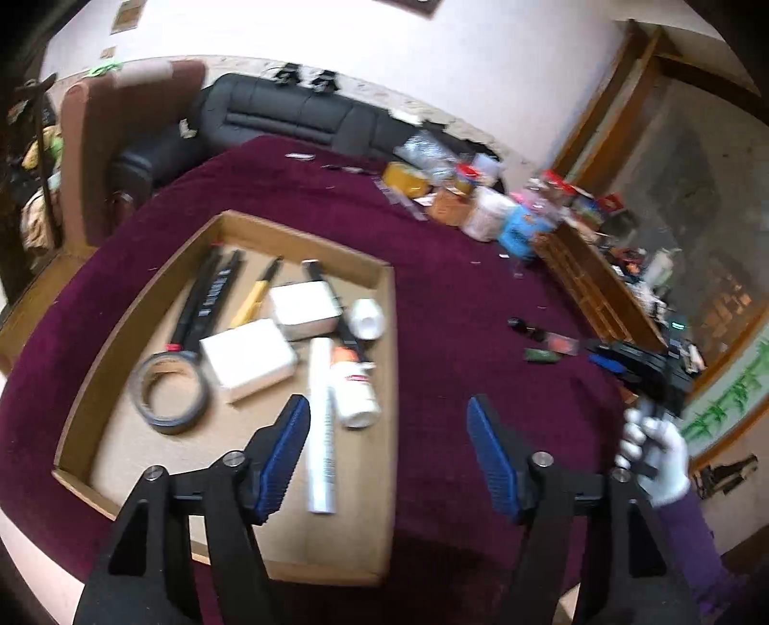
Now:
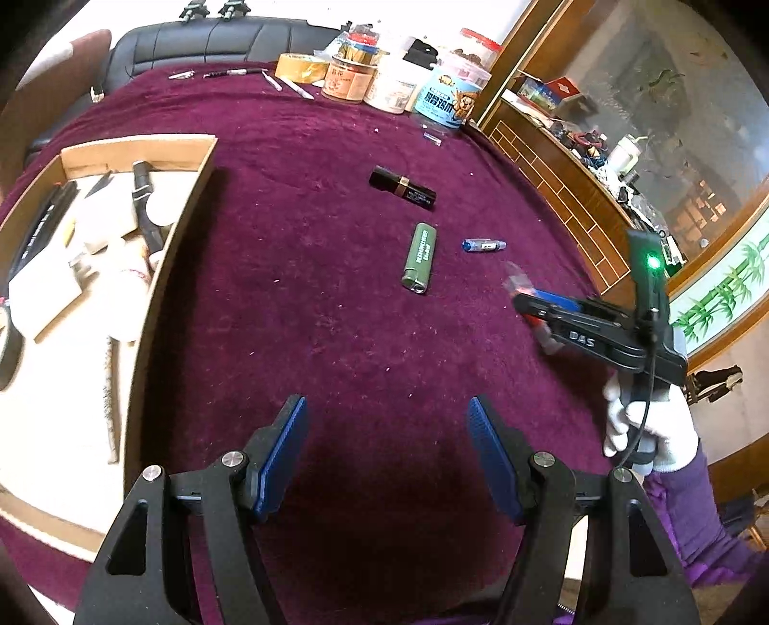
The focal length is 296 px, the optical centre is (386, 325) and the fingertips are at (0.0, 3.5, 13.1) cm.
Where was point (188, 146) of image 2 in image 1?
[360, 263]
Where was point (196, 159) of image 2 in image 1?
[365, 276]
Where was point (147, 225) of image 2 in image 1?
[350, 335]
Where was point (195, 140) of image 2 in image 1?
[369, 261]
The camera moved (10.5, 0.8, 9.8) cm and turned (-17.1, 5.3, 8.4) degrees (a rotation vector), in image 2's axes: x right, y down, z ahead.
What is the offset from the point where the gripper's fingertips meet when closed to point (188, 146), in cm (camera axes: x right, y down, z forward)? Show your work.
Match in image 1: (360, 263)
Lens distortion: too large to triangulate
Depth by eye ≈ 18.1 cm
Right of the camera ≈ -17.5 cm
Down from the camera ≈ -15.9 cm
Offset = (right, down, depth) − fingertips = (-17.5, -15.9, 18.1) − (0.0, 3.5, 13.1) = (-17.5, -19.4, 5.0) cm
Between the fingers? no
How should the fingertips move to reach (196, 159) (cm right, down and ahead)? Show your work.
Match in image 1: (365, 276)
Lens distortion: too large to triangulate
Depth by eye ≈ 19.4 cm
Right of the camera ≈ -17.1 cm
Down from the camera ≈ -15.0 cm
Offset = (right, down, depth) − fingertips = (-17.1, -15.0, 19.4) − (0.0, 3.5, 13.1) = (-17.1, -18.5, 6.3) cm
Between the fingers? no
